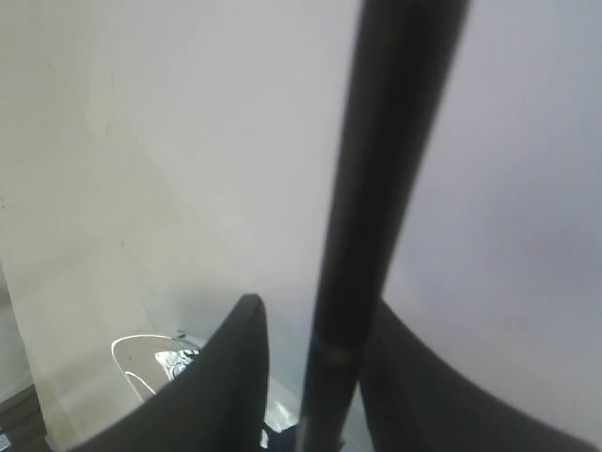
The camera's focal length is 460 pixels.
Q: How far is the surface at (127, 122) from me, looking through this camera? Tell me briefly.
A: It's about 22.1 cm away.
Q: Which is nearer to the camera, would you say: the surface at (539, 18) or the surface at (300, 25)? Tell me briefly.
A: The surface at (539, 18) sits closer.
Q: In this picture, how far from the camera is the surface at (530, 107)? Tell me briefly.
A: The depth is 8.9 cm.
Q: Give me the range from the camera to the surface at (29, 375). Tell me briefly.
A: I'd say 166.5 cm.
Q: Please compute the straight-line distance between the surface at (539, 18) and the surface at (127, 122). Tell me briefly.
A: I'd say 18.6 cm.
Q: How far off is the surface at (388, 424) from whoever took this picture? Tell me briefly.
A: I'd estimate 7.9 cm.
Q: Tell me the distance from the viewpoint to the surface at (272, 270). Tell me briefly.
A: 18.0 cm or so.
